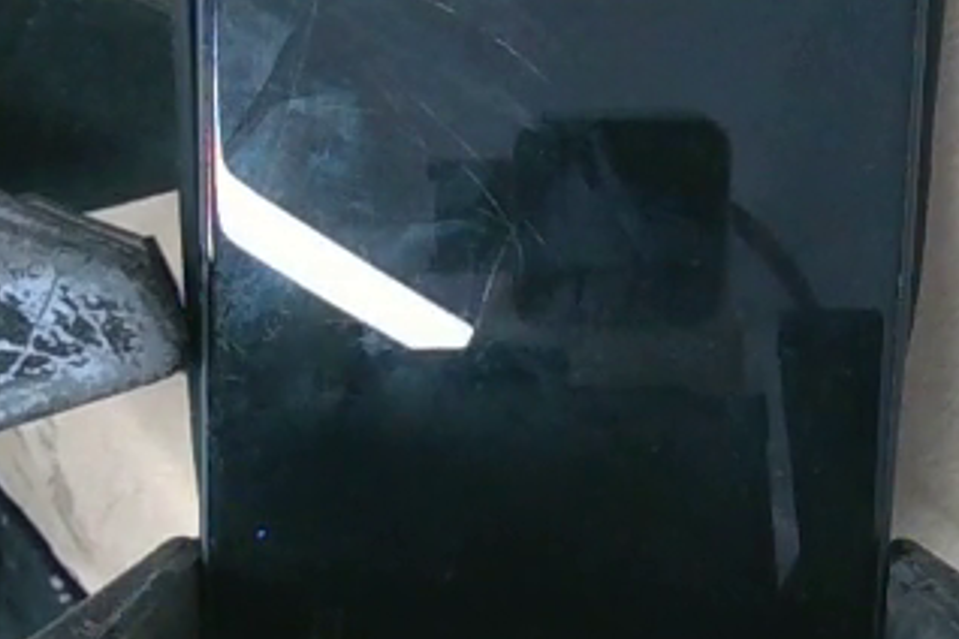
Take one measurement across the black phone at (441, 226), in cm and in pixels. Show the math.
True size ≈ 7.2 cm
Endpoints: (185, 226), (915, 226)
Size in pixels = 915 - 185 = 730 px
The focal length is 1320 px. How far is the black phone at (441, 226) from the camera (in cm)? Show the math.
Distance = focal length * true size / size in pixels = 1320 * 7.2 / 730 = 13.0 cm
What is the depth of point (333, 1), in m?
0.125
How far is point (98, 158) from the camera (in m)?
0.175
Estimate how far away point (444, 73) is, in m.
0.125
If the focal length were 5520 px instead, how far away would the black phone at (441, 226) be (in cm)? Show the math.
Distance = focal length * true size / size in pixels = 5520 * 7.2 / 730 = 54.4 cm
